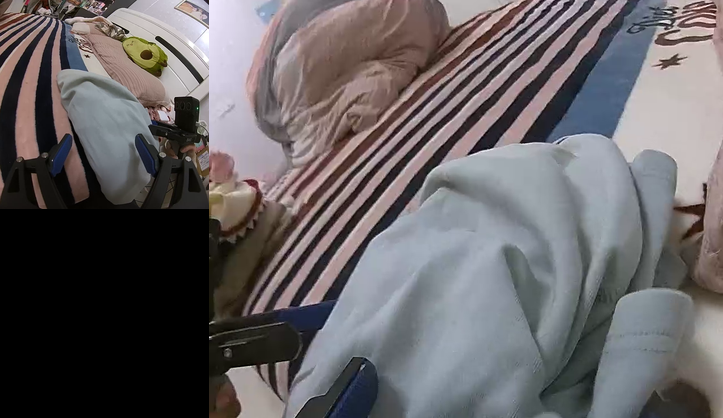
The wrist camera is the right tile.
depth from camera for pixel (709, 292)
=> Estimated at 12.7 centimetres.
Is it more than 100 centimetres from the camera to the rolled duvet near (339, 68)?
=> no
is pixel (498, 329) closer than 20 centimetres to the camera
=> yes
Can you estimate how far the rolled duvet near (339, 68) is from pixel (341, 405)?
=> About 89.2 centimetres, straight-line.
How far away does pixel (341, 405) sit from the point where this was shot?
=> I'd estimate 8.0 centimetres.
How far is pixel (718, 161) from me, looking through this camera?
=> Approximately 14.2 centimetres.
